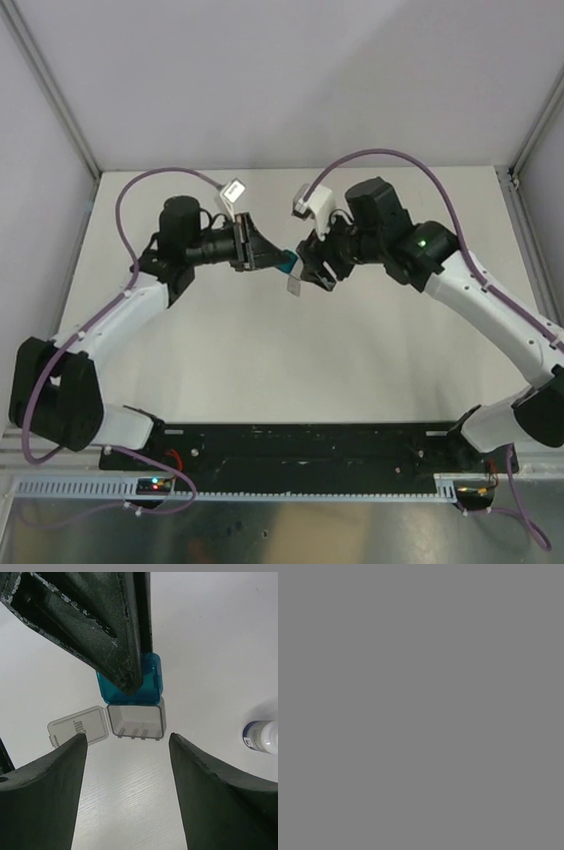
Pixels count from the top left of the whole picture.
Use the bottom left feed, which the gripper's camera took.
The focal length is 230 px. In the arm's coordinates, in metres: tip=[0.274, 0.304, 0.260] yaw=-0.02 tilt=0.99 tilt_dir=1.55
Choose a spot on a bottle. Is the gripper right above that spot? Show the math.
Bottle: pixel (273, 737)
Where the gripper would land: (127, 737)
Error right in the picture ≈ 0.198 m
Error up in the picture ≈ -0.002 m
Picture right, in the arm's axes = (cos(yaw), sin(yaw)) = (cos(-0.02), sin(-0.02)) = (1.000, -0.020)
Picture up, in the arm's axes = (-sin(yaw), cos(yaw)) = (0.020, 1.000)
Move = error right × picture right + error up × picture up = 0.198 × (1.000, -0.020) + (-0.002) × (0.020, 1.000) = (0.198, -0.006) m
Target = tip + move = (0.274, 0.304) + (0.198, -0.006) = (0.472, 0.298) m
Length of the move = √(0.198² + (-0.006)²) = 0.198 m
Lined up (within 0.02 m)? 0.198 ≥ 0.02, so no
